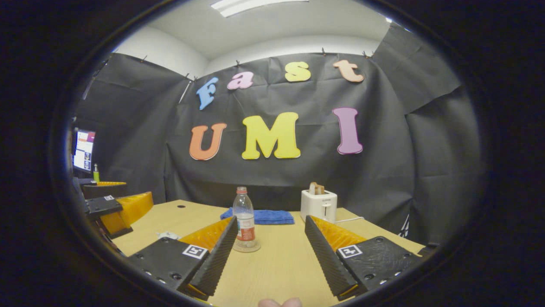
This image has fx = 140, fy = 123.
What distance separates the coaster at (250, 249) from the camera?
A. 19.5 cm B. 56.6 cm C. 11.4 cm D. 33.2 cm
D. 33.2 cm

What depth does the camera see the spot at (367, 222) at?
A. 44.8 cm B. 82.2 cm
A. 44.8 cm

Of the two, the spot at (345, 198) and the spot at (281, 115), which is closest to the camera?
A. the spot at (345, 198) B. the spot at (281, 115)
A. the spot at (345, 198)

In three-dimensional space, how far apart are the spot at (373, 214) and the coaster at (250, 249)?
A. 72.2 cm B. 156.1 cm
A. 72.2 cm

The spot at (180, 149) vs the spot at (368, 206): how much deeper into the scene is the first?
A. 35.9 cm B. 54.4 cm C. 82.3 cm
A. 35.9 cm

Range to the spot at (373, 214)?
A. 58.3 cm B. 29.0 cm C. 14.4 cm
A. 58.3 cm

